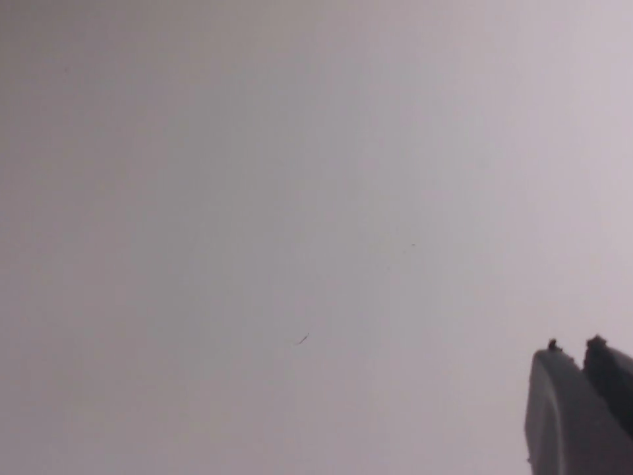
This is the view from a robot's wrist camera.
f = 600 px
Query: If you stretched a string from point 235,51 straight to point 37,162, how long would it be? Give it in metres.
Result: They're about 0.189 m apart.
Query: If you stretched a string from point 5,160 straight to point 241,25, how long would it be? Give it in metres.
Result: They're about 0.228 m apart.
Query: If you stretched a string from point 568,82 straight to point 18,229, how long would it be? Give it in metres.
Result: They're about 0.467 m apart.
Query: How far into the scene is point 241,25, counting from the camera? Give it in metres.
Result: The camera is 0.523 m from point 241,25.
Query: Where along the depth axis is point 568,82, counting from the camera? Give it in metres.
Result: Roughly 0.490 m.
